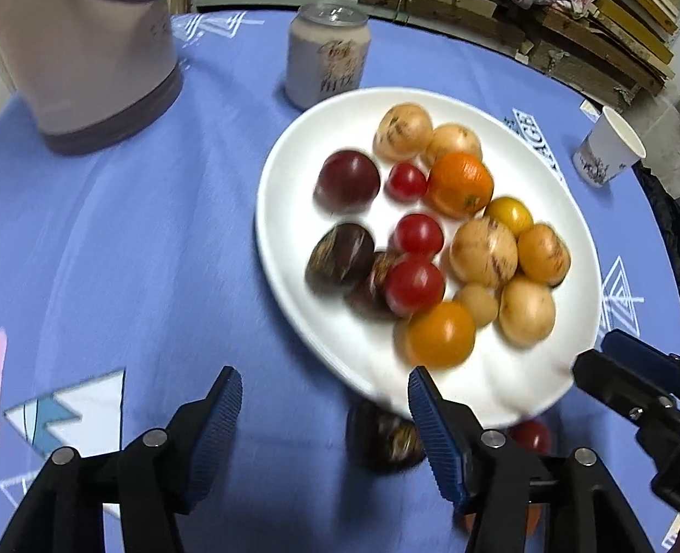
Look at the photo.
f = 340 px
Q: From this vantage point, how far off is the dark fruit located at column 339, row 259?
A: Approximately 16.3 cm.
Q: From this vantage point, how far off is the orange-yellow fruit located at column 441, row 334?
A: Approximately 16.0 cm.
Q: From this vantage point, how far off is the red tomato located at column 414, row 284?
A: Approximately 15.1 cm.
Q: From this vantage point, how far off is the drink can located at column 327, row 54?
A: Approximately 21.1 cm.
Q: From this vantage point, how far off is the white plate located at column 291, row 221?
A: Approximately 19.9 cm.
Q: From this vantage point, how far off is pixel column 223, row 152?
A: Approximately 23.4 cm.
Q: What's the distance from my viewpoint to pixel column 499, row 177?
A: About 26.3 cm.
Q: Pixel column 375, row 101 — depth?
A: Somewhere near 24.4 cm.
